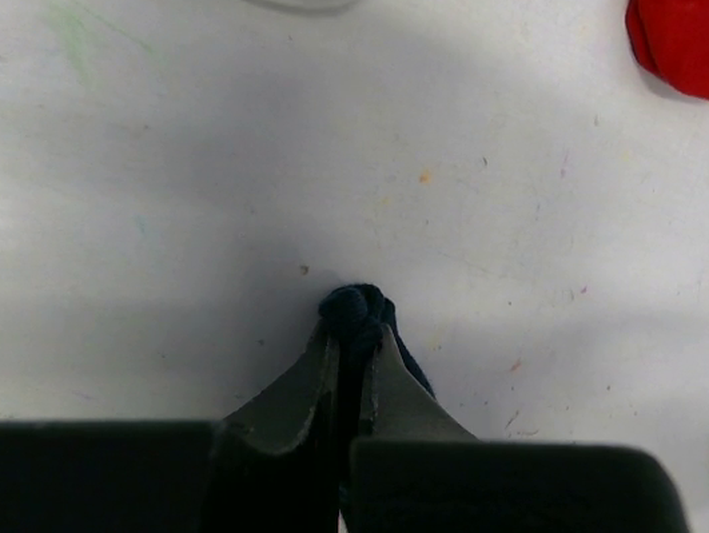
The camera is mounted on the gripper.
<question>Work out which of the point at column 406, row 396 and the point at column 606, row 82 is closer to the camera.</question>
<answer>the point at column 406, row 396</answer>
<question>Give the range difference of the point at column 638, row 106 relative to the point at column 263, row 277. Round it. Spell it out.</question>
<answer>four centimetres</answer>
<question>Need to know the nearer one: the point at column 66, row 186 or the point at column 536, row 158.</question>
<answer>the point at column 66, row 186</answer>
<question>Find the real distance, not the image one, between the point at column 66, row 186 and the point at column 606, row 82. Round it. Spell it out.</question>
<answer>sixteen centimetres</answer>
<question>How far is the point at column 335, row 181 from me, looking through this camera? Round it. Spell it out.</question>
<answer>fourteen centimetres</answer>
